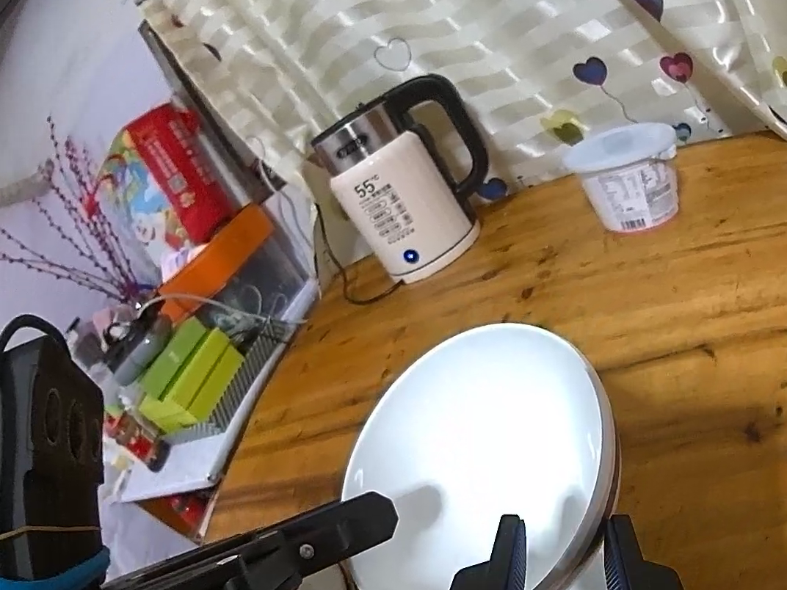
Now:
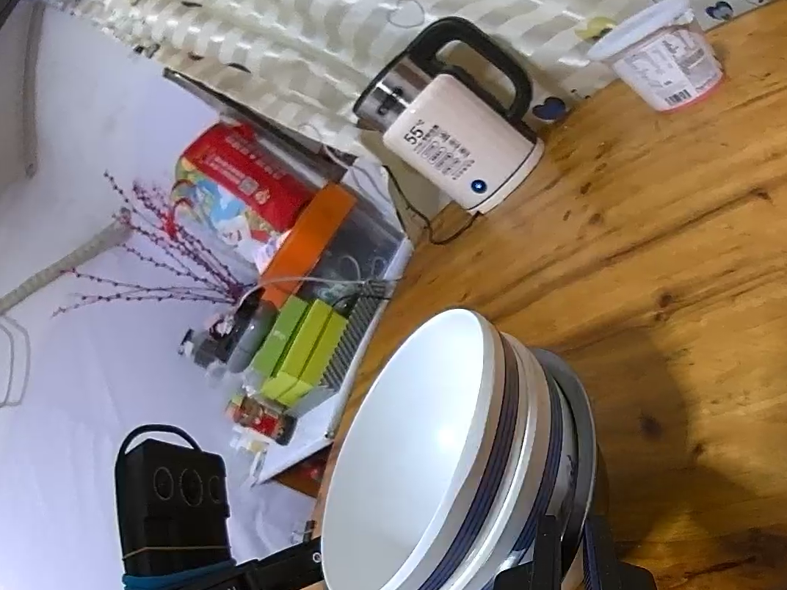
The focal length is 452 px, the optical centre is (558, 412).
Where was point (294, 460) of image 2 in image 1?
[166, 491]
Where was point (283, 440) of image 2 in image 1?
[154, 466]
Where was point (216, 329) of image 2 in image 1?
[110, 331]
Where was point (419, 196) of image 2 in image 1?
[339, 242]
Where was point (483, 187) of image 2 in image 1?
[414, 258]
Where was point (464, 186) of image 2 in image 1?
[396, 253]
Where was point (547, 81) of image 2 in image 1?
[500, 162]
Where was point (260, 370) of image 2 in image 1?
[145, 388]
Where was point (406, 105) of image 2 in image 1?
[366, 155]
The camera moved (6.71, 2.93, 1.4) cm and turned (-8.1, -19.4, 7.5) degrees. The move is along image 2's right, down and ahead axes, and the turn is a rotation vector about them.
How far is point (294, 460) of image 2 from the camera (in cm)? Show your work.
In image 1: (166, 491)
Lens distortion: too large to triangulate
Depth by eye ≈ 78.3 cm
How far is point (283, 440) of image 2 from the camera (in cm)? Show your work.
In image 1: (154, 466)
Lens distortion: too large to triangulate
Depth by eye ≈ 84.8 cm
